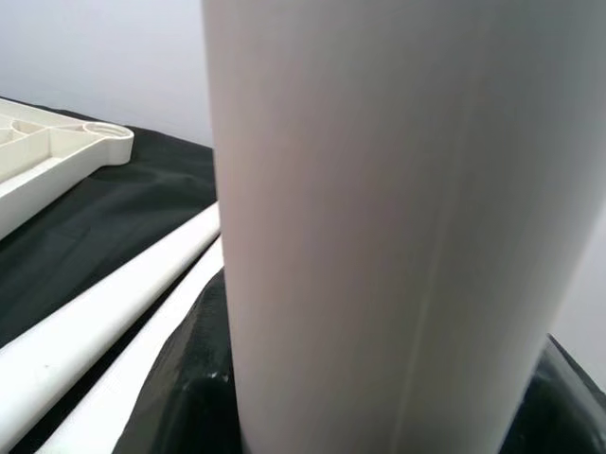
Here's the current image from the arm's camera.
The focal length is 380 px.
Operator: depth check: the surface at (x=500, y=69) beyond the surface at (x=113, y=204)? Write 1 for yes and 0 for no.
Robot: 0
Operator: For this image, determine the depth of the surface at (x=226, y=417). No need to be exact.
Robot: About 61 millimeters.
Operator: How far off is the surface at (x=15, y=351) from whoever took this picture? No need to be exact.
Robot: About 149 millimeters.
